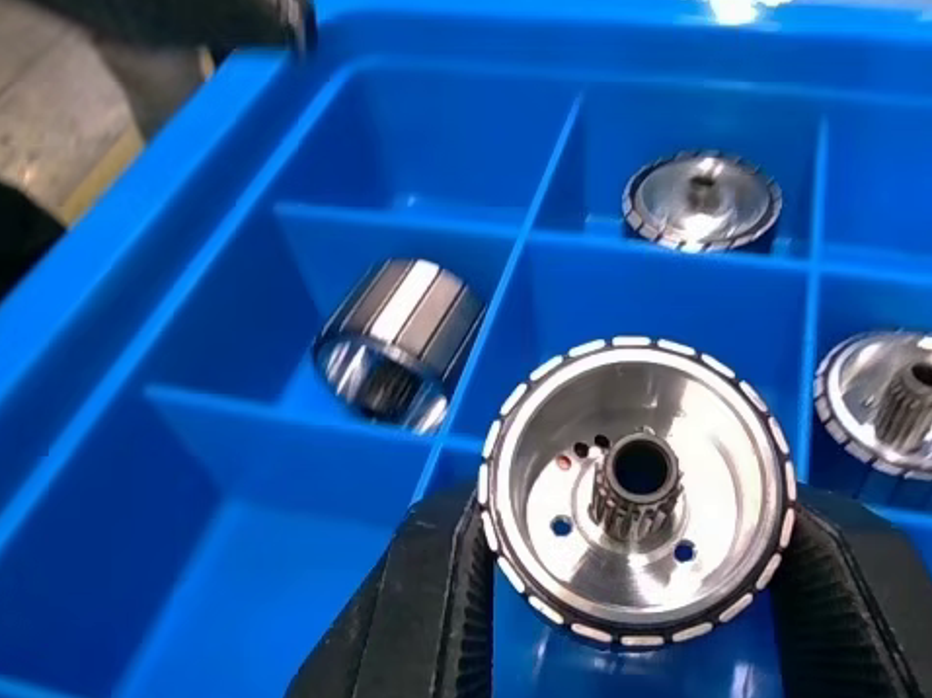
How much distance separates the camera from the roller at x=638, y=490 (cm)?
9.5 cm
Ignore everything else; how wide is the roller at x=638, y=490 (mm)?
37 mm
